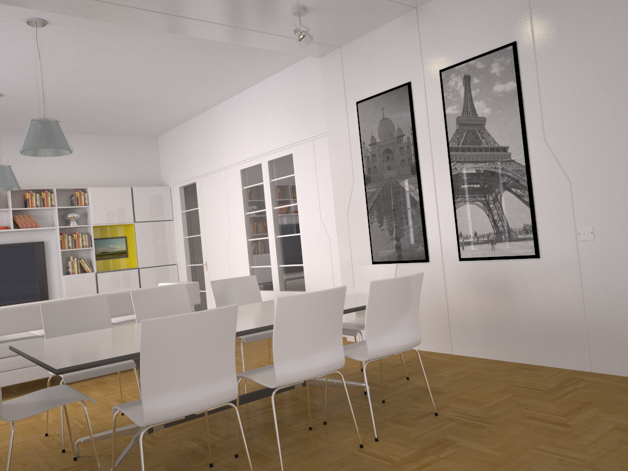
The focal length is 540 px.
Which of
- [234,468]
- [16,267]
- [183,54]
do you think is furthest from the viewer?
[16,267]

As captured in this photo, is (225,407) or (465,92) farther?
(465,92)

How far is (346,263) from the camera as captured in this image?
20.5ft

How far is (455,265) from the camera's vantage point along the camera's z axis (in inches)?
198

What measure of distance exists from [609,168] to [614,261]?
0.67 metres

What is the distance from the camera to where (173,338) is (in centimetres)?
241

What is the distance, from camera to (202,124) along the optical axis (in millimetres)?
9124

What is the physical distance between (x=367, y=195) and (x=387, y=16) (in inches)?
71.5

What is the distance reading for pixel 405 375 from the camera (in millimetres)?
4556

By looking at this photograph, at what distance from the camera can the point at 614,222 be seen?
12.9ft

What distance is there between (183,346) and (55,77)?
217 inches

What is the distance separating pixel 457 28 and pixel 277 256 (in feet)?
13.0

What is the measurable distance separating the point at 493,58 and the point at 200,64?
12.0 ft

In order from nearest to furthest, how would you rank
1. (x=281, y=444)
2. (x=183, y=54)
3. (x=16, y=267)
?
1. (x=281, y=444)
2. (x=183, y=54)
3. (x=16, y=267)

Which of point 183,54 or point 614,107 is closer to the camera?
point 614,107

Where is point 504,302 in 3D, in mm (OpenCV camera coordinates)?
(1635, 674, 4668)

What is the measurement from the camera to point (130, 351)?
276 centimetres

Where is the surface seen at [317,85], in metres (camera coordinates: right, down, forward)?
(0.04, -1.71, 6.72)

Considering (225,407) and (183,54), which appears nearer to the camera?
(225,407)

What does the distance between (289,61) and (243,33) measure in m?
1.54

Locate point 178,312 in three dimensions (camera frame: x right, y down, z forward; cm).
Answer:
(-113, 73, 451)

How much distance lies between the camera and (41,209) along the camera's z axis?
8.99 m

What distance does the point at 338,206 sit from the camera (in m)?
6.29
